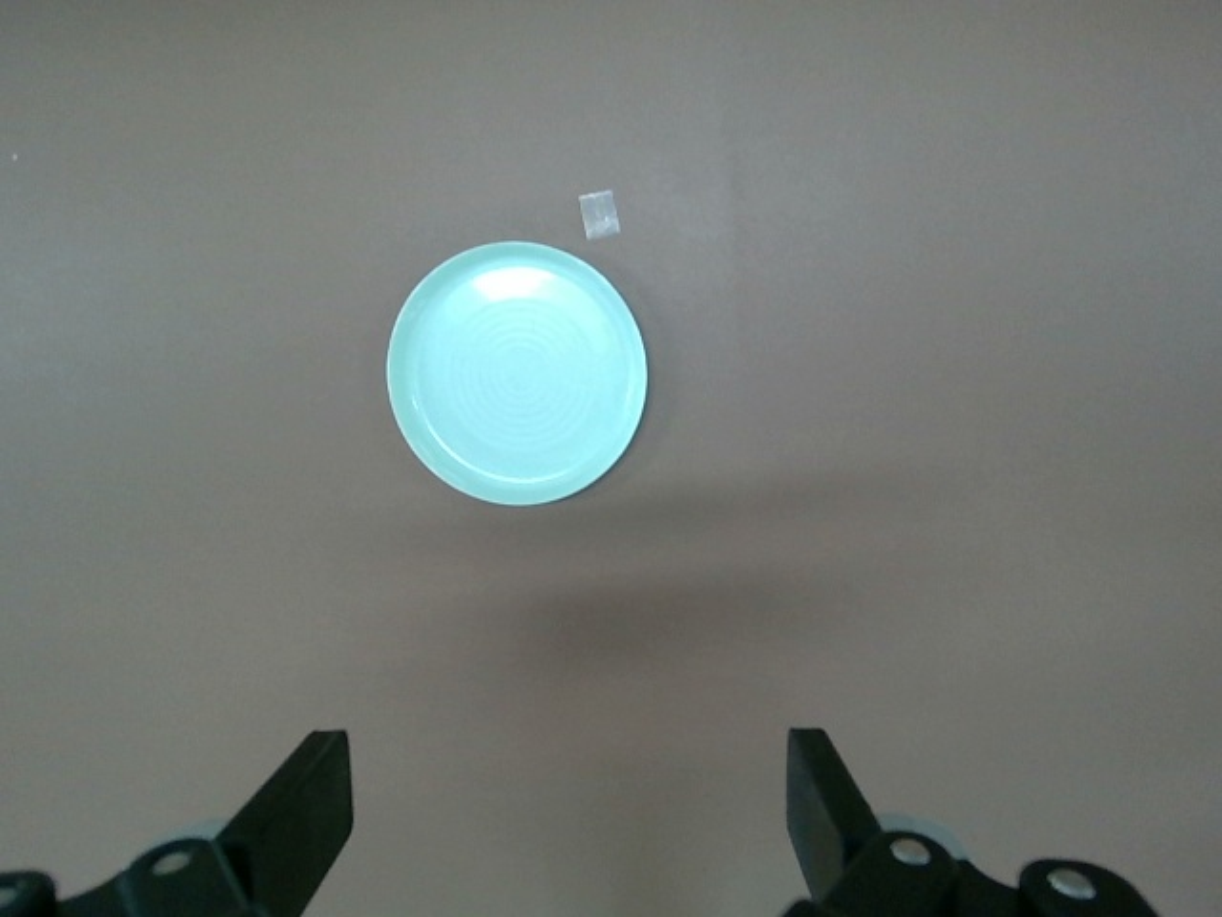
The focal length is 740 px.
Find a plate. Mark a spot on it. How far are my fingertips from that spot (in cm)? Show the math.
Where the fingertips would meet: at (570, 746), depth ≈ 16.4 cm
Plate: at (516, 358), depth ≈ 52.2 cm
Ahead = object depth − fingertip depth = 52.2 − 16.4 = 35.8 cm
Right of the fingertips ≈ -6.0 cm
Down from the fingertips ≈ -13.9 cm
Total distance = √(ahead² + right² + down²) = √(35.8² + (-6.0)² + (-13.9)²) = 38.9 cm
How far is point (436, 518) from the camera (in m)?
0.552
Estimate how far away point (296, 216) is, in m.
0.516
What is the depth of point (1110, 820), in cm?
57.2
